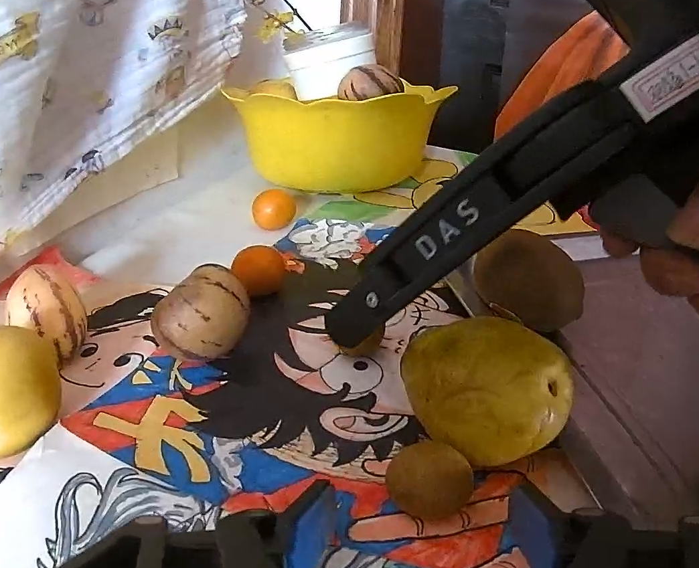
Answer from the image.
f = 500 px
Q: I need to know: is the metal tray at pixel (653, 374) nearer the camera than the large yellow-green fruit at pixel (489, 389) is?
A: nope
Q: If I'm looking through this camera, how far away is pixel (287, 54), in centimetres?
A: 41.0 centimetres, roughly.
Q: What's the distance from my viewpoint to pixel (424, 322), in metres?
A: Approximately 0.267 metres.
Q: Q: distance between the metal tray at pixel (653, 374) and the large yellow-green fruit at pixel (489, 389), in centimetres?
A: Somewhere around 12.9 centimetres.
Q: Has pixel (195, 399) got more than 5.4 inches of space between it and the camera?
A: yep
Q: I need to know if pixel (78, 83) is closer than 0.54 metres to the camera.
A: yep
